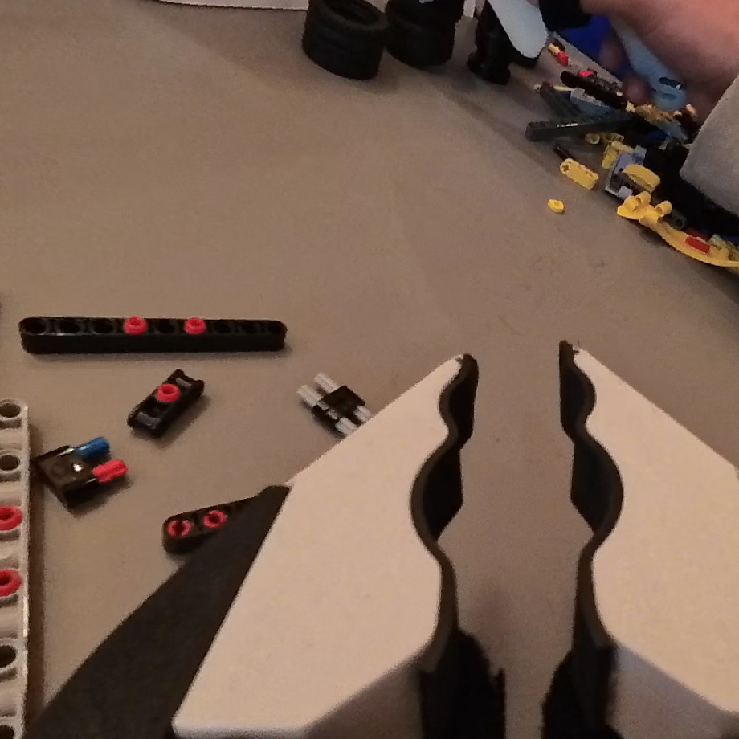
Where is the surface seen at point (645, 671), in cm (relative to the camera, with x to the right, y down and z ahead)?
(2.9, 3.2, 6.1)

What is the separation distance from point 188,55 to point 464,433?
0.29 meters

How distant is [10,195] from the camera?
0.26m

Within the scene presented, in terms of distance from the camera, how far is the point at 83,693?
73 mm

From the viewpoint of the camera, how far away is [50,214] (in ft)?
0.84

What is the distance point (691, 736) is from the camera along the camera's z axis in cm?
5.7

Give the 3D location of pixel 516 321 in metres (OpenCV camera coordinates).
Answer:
(0.068, -0.020, 0.279)

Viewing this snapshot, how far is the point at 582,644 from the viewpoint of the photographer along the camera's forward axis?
72 millimetres

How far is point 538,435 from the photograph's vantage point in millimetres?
235

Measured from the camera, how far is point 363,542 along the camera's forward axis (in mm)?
85

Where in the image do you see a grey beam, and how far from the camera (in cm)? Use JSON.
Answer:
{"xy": [3, 574], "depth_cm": 16.1}

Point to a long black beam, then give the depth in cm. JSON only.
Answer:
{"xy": [152, 336], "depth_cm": 21.8}

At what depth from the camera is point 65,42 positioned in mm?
331
